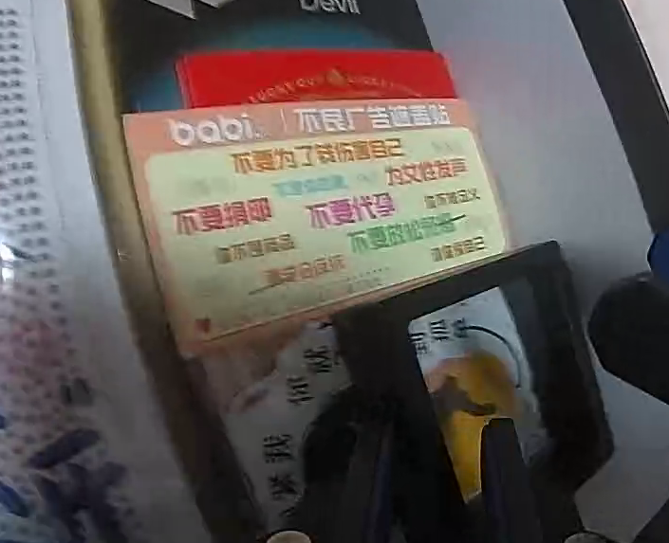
Query: Estimate the distance that separates the surface at 325,169 and the spot @ 505,360. I need it in centimeters.
Result: 7.3 centimetres
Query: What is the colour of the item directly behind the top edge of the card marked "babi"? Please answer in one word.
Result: Red
Query: From this vantage point, how far off is the spot @ 505,360 in centimeters?
Result: 15.9 centimetres
Query: How much distance separates the camera from the surface at 325,169 in centimeters?
Result: 14.4 centimetres
Query: How far are the surface at 147,81 and the surface at 609,270 from each other in centimeters?
Result: 12.8 centimetres
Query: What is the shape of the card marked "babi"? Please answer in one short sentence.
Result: The card is rectangular.
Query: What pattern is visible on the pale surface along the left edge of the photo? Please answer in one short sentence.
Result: The pale surface has small dots and dark blue markings.
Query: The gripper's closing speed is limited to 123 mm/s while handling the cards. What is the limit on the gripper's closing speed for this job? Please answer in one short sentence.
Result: The gripper's closing speed is limited to 123 mm/s.
